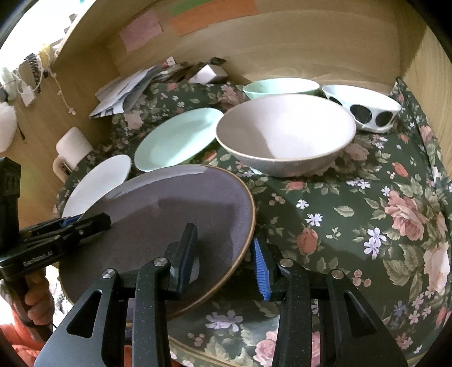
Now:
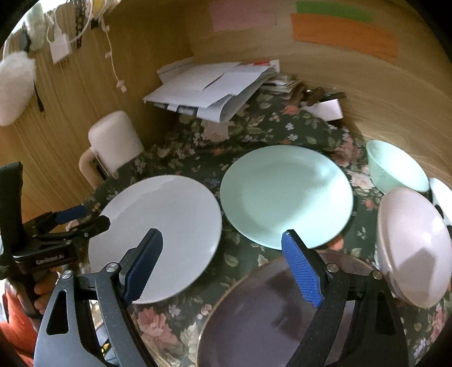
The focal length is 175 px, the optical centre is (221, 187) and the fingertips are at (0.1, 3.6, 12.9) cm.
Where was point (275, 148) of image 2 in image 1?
[175, 117]
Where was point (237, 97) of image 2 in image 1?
[132, 92]
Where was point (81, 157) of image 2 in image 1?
[53, 163]
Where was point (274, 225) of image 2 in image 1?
[166, 161]
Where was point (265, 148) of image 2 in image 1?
[167, 120]
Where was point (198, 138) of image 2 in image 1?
[127, 130]
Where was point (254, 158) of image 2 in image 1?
[161, 129]
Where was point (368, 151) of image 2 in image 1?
[246, 89]
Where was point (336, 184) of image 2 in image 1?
[217, 121]
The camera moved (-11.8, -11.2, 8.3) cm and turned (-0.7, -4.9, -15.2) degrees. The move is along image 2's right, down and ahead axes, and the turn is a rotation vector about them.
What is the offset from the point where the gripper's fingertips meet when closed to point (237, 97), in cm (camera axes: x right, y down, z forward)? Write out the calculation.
Same point in image 1: (132, 92)
Lens distortion: too large to triangulate
Estimated depth ≈ 20.6 cm
Right of the camera ≈ 2.1 cm
Down from the camera ≈ -11.8 cm
Offset = (right, down, depth) - fingertips = (2.1, -11.8, 20.6) - (0.1, 3.6, 12.9) = (2.0, -15.4, 7.7) cm
Is that point where the fingertips would close? no
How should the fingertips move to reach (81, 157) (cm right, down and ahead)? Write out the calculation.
Same point in image 1: (53, 163)
Lens distortion: too large to triangulate
Estimated depth ≈ 21.1 cm
Right of the camera ≈ -22.5 cm
Down from the camera ≈ -4.7 cm
Offset = (right, down, depth) - fingertips = (-22.5, -4.7, 21.1) - (0.1, 3.6, 12.9) = (-22.6, -8.3, 8.2) cm
Is that point where the fingertips would close? no
